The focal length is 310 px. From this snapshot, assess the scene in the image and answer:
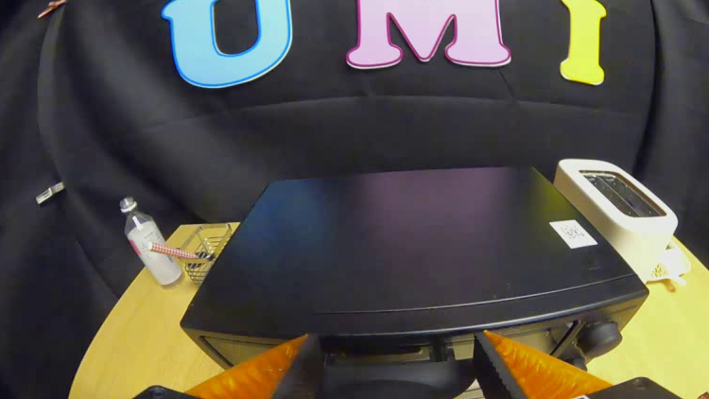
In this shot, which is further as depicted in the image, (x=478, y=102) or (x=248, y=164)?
(x=248, y=164)

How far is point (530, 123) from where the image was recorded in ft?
2.023

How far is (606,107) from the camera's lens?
57.9cm

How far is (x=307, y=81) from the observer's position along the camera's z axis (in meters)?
0.591

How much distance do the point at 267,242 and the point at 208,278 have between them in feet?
0.197

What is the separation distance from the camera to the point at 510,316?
14.9 cm

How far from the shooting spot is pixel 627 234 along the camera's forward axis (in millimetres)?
241

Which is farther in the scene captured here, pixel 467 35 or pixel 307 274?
pixel 467 35

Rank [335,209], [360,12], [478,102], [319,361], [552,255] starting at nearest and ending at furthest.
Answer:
[319,361]
[552,255]
[335,209]
[360,12]
[478,102]

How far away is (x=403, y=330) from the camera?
6.09 inches

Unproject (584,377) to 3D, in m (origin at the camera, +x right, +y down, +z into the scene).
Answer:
(0.080, 0.073, 0.069)

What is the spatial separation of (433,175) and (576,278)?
7.52 inches

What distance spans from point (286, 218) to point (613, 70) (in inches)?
34.14

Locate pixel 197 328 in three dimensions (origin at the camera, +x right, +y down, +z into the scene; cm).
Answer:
(-10.8, 9.5, 17.0)

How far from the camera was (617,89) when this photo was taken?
1.800 feet

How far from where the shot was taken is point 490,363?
3.95 inches

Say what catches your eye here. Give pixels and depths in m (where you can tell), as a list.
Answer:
- wire basket (206, 245)
- door handle (393, 382)
- white slot toaster (625, 212): 0.263 m
- small bottle (143, 241): 0.418 m
- round knob (599, 335): 0.144 m
- toaster oven (412, 250): 0.216 m

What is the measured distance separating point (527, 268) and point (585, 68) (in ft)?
2.325
